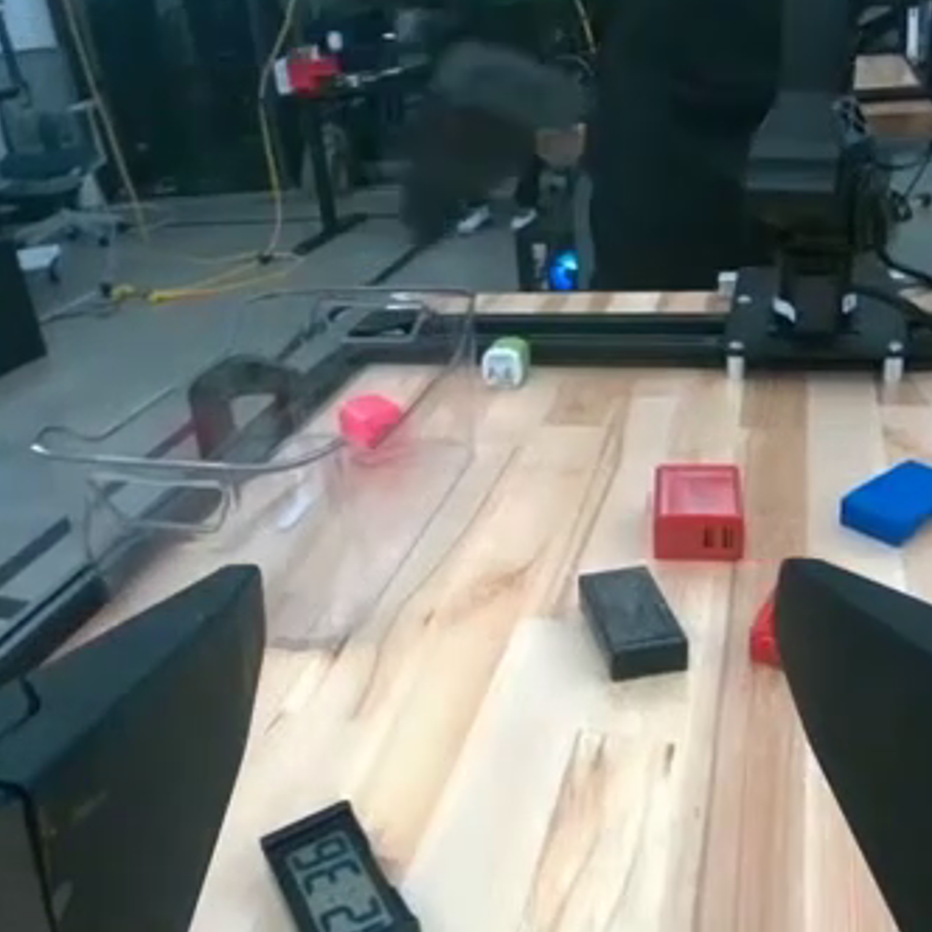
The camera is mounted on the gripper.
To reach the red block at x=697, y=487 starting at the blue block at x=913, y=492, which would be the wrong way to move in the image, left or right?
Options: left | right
right

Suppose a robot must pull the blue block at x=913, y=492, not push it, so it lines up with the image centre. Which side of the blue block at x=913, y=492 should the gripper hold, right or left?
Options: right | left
left

